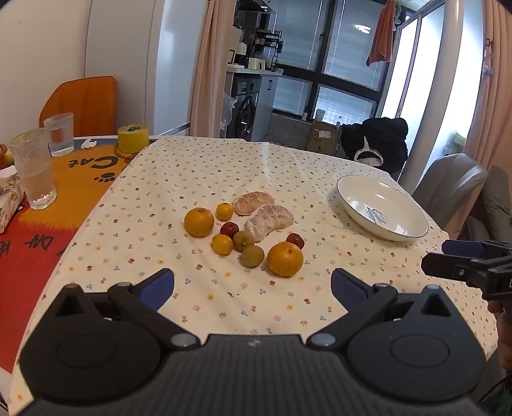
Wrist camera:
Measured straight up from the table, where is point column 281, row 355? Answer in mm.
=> 157 mm
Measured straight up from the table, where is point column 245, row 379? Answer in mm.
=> 158 mm
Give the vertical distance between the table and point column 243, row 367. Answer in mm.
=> 157 mm
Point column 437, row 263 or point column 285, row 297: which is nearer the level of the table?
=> point column 285, row 297
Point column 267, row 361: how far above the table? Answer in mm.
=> 157 mm
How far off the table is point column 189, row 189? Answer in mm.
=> 0 mm
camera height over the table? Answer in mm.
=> 215 mm
